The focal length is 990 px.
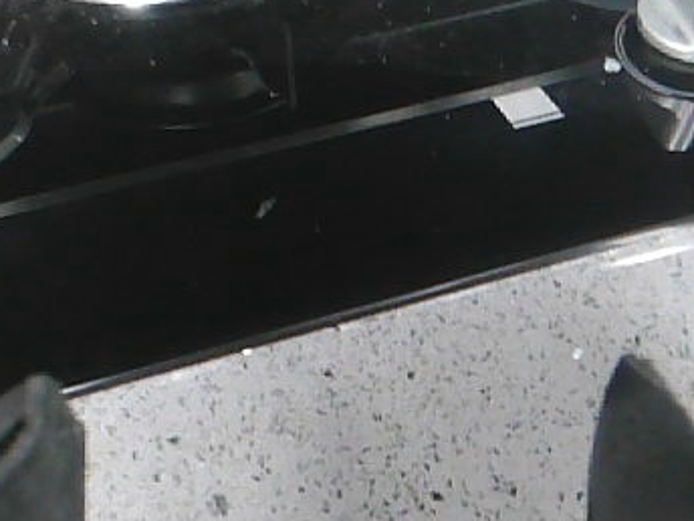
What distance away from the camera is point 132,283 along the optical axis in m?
0.308

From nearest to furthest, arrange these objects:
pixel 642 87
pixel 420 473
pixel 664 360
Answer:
pixel 420 473
pixel 664 360
pixel 642 87

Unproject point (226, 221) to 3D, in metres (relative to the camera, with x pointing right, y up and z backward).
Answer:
(-0.039, 0.013, -0.322)

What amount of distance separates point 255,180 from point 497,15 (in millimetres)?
123

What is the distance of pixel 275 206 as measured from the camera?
0.326 m

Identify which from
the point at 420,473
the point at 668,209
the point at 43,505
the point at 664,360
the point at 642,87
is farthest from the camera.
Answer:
the point at 642,87

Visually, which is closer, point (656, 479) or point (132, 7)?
point (656, 479)

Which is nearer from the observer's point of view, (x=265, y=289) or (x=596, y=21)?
(x=265, y=289)

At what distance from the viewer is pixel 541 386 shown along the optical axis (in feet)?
0.964

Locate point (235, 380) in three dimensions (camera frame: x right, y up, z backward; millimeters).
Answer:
(-33, -35, -292)

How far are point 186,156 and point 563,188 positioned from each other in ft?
0.421

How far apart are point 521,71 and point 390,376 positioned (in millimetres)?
135

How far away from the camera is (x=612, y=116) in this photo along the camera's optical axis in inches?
13.82

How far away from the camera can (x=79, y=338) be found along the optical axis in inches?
11.67

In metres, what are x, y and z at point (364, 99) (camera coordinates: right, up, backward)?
(0.006, 0.058, -0.354)

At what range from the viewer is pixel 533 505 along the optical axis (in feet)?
0.895

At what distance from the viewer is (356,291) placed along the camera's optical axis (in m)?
0.307

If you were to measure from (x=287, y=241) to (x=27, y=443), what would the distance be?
0.734ft

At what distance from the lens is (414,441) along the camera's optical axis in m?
0.283

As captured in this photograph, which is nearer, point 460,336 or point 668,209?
point 460,336

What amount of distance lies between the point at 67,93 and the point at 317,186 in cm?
9.9

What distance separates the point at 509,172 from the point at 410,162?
1.33 inches

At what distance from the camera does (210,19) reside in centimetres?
37.8
